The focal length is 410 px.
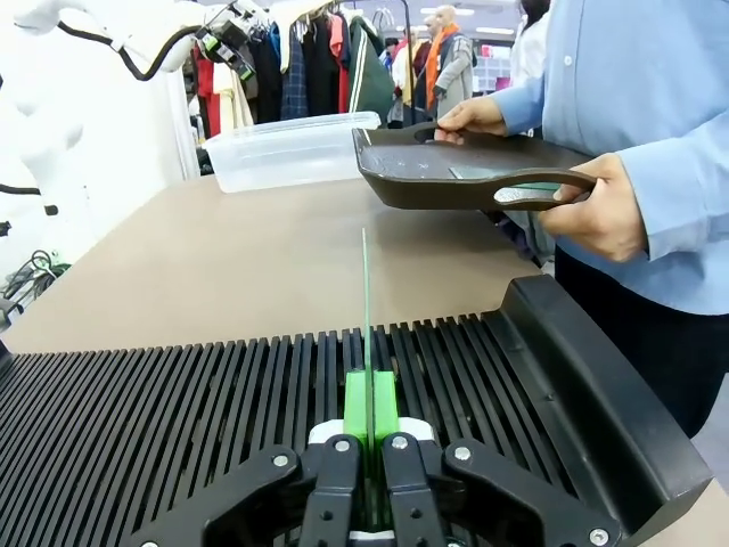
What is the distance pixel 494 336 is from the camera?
25.9 cm

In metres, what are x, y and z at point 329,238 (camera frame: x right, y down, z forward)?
(-0.042, -0.051, 0.478)

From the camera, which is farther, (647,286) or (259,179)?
(259,179)

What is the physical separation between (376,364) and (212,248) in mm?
323

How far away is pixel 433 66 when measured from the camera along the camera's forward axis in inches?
114.24

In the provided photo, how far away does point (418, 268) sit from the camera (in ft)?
1.271

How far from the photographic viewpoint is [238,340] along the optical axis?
0.301 m

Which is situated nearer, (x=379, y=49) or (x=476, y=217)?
(x=476, y=217)

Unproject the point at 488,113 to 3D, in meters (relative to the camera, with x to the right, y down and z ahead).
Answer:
(0.187, -0.258, 0.574)

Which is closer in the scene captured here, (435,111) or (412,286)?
(412,286)

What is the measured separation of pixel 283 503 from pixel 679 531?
0.185 m

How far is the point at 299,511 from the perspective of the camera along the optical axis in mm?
98

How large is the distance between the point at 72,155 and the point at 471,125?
0.866 metres

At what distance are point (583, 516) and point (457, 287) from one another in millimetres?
284

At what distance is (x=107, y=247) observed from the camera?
1.796ft

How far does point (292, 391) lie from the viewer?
0.225 metres

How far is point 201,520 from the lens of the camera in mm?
74

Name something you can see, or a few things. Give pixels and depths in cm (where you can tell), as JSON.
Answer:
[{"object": "rack", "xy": [205, 399], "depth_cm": 22.7}, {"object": "PCB", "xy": [367, 301]}]
